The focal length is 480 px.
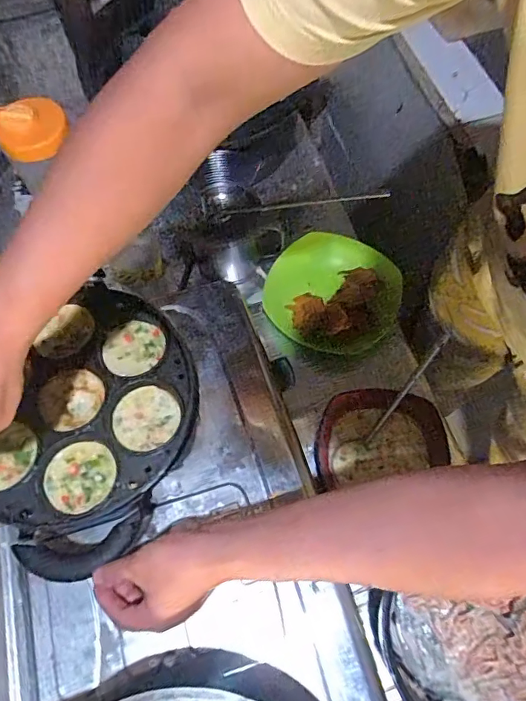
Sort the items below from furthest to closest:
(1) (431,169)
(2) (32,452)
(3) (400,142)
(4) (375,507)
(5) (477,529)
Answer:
(3) (400,142) → (1) (431,169) → (2) (32,452) → (4) (375,507) → (5) (477,529)

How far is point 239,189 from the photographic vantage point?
0.935m

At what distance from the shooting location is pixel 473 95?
797mm

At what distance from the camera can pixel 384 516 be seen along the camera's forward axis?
35.5 centimetres

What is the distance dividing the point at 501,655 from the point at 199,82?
2.265 ft

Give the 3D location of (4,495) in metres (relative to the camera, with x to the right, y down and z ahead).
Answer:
(-0.263, 0.147, 0.486)

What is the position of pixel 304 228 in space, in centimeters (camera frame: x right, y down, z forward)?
(7.7, -22.8, 89.3)

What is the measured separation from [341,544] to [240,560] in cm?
8.1

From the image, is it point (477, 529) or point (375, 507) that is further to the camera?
point (375, 507)

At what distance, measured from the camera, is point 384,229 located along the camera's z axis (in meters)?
0.825

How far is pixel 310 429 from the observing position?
0.752 m

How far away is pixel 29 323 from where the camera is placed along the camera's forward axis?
1.198ft

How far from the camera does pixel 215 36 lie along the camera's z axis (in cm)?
30.5

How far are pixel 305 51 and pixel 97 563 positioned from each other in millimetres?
442

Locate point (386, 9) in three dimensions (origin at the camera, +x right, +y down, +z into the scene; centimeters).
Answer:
(7.1, -19.5, 27.3)

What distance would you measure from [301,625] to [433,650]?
0.199m

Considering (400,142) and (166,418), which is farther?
(400,142)

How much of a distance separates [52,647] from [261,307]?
1.817 feet

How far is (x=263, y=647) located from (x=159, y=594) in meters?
0.232

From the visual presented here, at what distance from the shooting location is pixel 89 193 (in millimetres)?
338

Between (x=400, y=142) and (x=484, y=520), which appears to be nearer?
(x=484, y=520)

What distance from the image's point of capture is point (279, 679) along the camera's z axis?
0.475 metres

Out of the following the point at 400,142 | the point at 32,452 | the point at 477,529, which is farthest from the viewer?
the point at 400,142
